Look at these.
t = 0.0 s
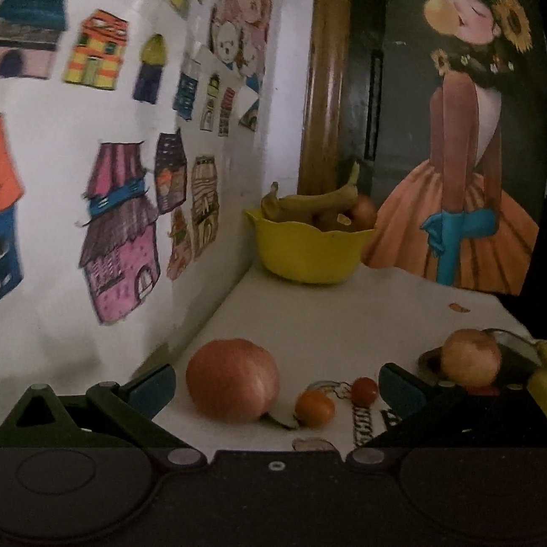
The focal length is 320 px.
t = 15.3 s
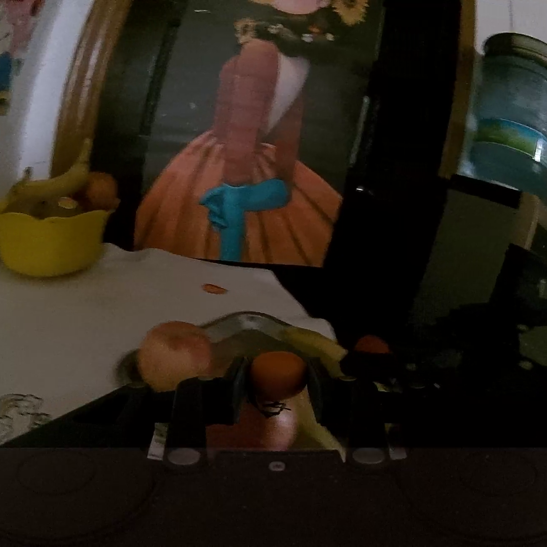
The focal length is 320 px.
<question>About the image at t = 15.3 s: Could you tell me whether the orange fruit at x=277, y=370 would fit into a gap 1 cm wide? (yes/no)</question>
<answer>no</answer>
